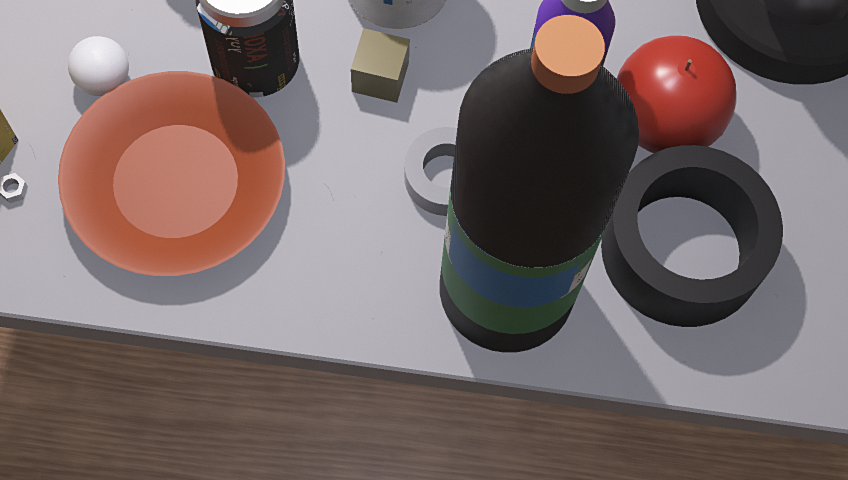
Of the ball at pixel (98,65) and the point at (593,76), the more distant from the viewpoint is the ball at pixel (98,65).
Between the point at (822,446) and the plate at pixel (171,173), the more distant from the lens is the point at (822,446).
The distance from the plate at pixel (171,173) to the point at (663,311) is 13.1 inches.
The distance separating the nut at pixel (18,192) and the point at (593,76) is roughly 17.6 inches.
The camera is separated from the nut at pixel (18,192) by 33.9 inches.
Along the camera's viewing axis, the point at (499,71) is 24.4 inches out.
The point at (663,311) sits 32.7 inches from the camera.
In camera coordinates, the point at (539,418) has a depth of 57.2 inches.
